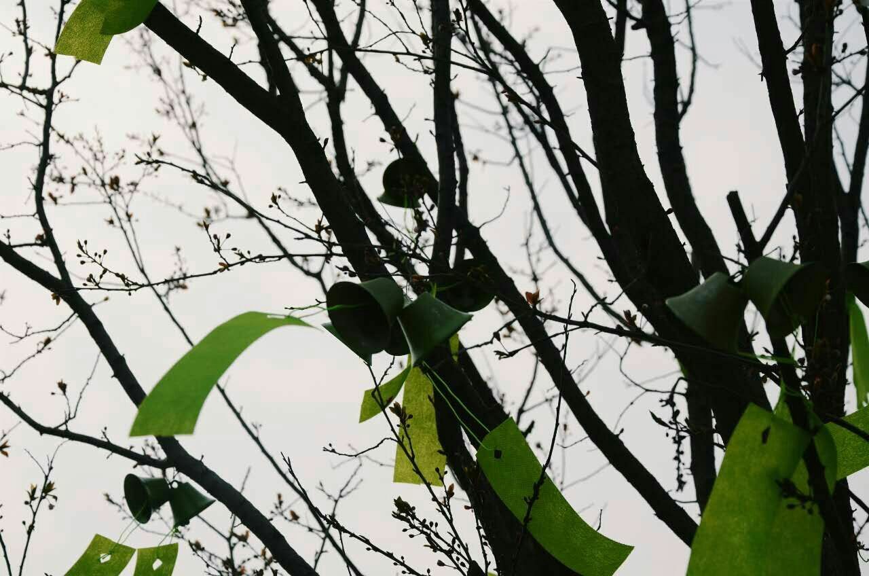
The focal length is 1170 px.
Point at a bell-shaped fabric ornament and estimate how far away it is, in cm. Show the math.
Pixel: (784, 293)
Edge pixels: (741, 282), (820, 300)
Size in the image = sqrt((820 - 741)^2 + (300 - 282)^2) = 81 px
Real size ≈ 6.1 cm
Distance from the camera = focal length * real size / size in the image = 1170 * 6.1 / 81 = 88.1 cm
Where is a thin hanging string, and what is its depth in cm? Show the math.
Pixel: (457, 415)
Edge pixels: (428, 378), (487, 449)
Size in the image = sqrt((487 - 428)^2 + (449 - 378)^2) = 92 px
Real size ≈ 9.6 cm
Distance from the camera = focal length * real size / size in the image = 1170 * 9.6 / 92 = 122.1 cm
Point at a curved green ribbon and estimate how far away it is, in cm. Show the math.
Pixel: (201, 375)
Edge pixels: (130, 434), (272, 314)
Size in the image = sqrt((272 - 130)^2 + (434 - 314)^2) = 186 px
Real size ≈ 14.4 cm
Distance from the camera = focal length * real size / size in the image = 1170 * 14.4 / 186 = 90.6 cm
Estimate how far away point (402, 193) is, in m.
1.57
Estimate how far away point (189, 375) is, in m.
0.91
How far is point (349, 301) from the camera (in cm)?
98.0
